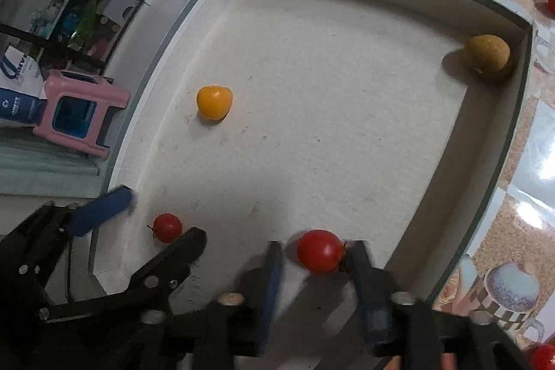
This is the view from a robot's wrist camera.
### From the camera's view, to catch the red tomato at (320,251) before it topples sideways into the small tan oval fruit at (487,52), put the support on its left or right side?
Right.

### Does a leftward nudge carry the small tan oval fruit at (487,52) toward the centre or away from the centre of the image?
Toward the centre.

